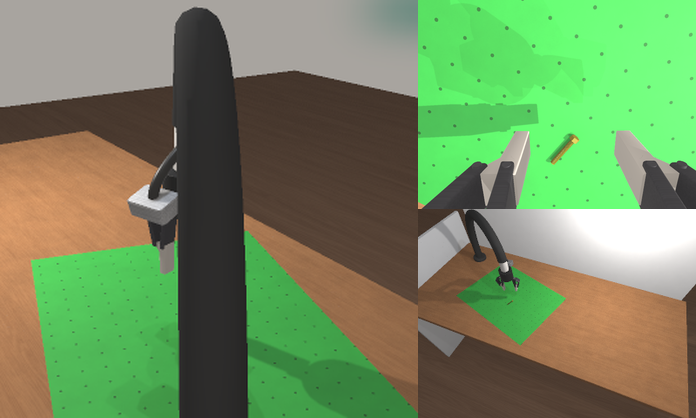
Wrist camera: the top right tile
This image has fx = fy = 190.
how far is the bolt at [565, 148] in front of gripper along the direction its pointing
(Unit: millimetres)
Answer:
65 millimetres
